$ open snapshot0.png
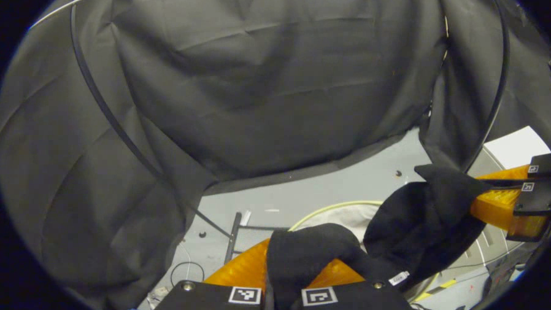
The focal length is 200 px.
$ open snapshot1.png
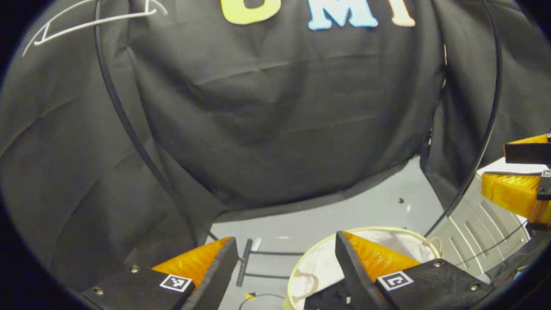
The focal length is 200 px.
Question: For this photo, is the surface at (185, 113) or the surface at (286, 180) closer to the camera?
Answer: the surface at (185, 113)

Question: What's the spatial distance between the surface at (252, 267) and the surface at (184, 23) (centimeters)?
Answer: 142.8 centimetres

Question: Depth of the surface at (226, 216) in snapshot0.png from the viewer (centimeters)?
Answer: 107.8 centimetres

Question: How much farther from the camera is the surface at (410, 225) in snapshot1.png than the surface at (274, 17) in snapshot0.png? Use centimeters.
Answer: 32.6 centimetres

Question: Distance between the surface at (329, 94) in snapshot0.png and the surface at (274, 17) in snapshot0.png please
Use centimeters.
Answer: 44.9 centimetres

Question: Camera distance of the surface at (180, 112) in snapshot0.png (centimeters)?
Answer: 82.8 centimetres

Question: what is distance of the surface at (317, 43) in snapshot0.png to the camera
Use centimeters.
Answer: 65.1 centimetres

